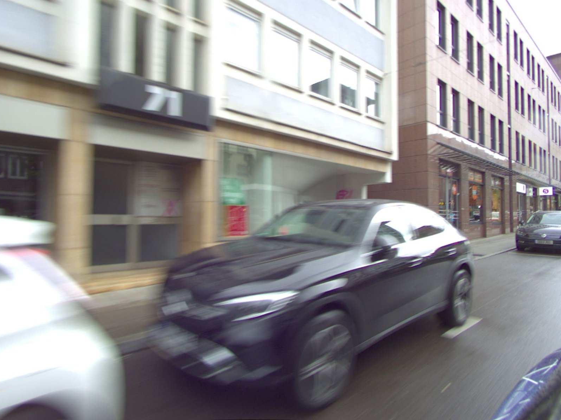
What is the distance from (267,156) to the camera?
816 centimetres

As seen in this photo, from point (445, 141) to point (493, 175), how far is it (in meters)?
6.73

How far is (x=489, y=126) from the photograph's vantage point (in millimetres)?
19627

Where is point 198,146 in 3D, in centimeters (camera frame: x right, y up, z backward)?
(-161, 119, -666)

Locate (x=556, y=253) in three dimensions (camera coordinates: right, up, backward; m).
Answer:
(9.21, -1.41, -12.42)

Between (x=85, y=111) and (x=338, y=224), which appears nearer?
(x=338, y=224)

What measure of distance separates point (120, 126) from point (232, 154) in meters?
2.98

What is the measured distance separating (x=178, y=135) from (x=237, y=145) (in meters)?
1.52

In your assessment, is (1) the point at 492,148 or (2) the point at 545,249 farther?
(1) the point at 492,148

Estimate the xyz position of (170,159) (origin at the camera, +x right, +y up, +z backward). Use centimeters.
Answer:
(-236, 105, -732)

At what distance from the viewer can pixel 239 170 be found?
27.4ft

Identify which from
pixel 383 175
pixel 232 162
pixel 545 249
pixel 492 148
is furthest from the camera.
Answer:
pixel 492 148

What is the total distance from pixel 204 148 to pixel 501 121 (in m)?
21.8

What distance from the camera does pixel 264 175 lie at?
26.9ft

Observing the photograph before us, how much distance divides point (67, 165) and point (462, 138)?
661 inches

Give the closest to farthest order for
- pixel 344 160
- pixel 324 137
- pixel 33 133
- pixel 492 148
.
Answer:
1. pixel 33 133
2. pixel 324 137
3. pixel 344 160
4. pixel 492 148

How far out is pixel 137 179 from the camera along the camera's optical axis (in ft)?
22.4

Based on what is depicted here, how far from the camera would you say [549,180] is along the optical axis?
28209 mm

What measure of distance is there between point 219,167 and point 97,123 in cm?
301

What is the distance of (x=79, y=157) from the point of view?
517 centimetres

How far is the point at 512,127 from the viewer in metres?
23.4

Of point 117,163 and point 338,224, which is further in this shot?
point 117,163

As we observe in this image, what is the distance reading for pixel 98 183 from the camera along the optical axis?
627 cm
